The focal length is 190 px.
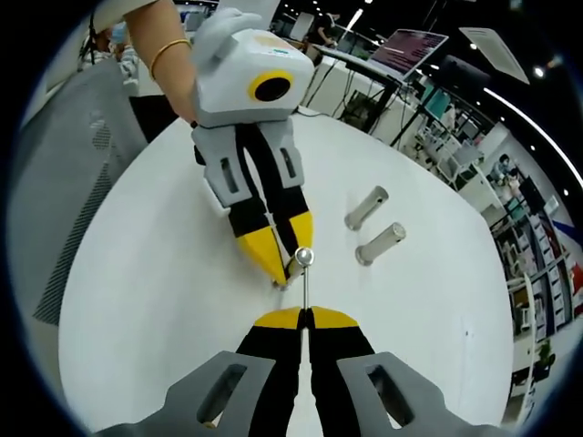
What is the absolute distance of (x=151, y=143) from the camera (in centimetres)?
20.0

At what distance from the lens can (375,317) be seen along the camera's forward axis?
0.183 m

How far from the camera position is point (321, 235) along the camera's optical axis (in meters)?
0.218

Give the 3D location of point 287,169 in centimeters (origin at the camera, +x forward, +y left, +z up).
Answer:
(14.5, 1.1, 4.1)

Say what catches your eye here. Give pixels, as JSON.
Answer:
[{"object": "thin cotter pin", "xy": [304, 289]}]

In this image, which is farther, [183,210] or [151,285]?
[183,210]

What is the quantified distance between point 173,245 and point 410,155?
3.129 meters

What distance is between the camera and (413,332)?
185 mm

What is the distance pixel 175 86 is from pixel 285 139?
0.383 feet

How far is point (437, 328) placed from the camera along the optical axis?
0.657 feet

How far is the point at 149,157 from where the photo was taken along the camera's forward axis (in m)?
0.187

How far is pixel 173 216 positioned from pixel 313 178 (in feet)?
0.616

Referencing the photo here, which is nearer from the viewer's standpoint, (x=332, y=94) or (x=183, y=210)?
(x=183, y=210)

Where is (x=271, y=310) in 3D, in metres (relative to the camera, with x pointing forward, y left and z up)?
(0.154, 0.026, -0.076)

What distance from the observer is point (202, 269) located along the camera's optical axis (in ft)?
0.496

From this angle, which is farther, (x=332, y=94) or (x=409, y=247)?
(x=332, y=94)

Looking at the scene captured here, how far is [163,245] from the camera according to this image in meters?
0.146

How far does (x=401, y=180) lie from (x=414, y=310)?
0.280m
